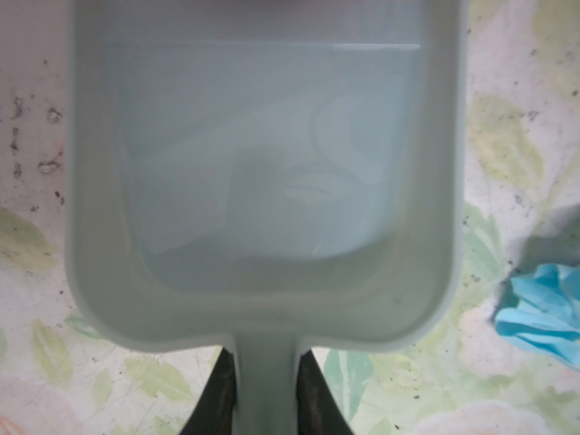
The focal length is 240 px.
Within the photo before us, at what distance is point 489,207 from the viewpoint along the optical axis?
0.115m

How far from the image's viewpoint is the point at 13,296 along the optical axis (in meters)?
0.104

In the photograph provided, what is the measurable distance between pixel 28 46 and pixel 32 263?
0.280 ft

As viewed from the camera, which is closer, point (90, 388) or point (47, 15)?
point (47, 15)

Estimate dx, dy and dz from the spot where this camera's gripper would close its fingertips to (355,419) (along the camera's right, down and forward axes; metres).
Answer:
(0.045, 0.054, 0.044)

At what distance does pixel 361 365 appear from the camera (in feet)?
0.429

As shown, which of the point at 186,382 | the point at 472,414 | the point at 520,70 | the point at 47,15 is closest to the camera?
the point at 47,15

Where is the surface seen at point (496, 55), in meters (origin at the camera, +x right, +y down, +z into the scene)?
(0.078, -0.057, 0.099)

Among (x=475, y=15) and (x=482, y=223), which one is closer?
(x=475, y=15)

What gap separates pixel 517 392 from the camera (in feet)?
0.470

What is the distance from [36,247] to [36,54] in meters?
0.075

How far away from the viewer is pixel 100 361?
117 mm

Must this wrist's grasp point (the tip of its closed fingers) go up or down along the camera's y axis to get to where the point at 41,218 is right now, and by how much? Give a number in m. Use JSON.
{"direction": "up", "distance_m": 0.048}

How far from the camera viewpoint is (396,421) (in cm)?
14.2

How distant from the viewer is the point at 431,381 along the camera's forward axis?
0.449 ft

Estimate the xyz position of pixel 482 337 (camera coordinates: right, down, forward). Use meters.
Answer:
(0.094, 0.055, 0.133)

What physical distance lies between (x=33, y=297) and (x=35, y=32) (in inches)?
4.21

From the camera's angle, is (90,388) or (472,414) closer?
(90,388)

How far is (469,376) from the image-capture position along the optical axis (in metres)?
0.138

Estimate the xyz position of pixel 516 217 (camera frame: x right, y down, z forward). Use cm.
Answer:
(9.8, 0.0, 11.7)

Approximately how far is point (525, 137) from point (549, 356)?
10.6cm

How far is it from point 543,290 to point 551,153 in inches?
2.11

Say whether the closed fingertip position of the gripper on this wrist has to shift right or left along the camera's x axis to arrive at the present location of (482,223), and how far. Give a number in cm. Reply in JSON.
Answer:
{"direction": "right", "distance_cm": 9.4}

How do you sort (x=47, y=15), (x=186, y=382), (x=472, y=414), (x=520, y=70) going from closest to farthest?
(x=47, y=15) → (x=520, y=70) → (x=186, y=382) → (x=472, y=414)

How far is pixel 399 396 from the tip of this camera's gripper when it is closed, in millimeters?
89

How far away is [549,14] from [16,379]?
11.01 inches

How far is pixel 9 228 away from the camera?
96mm
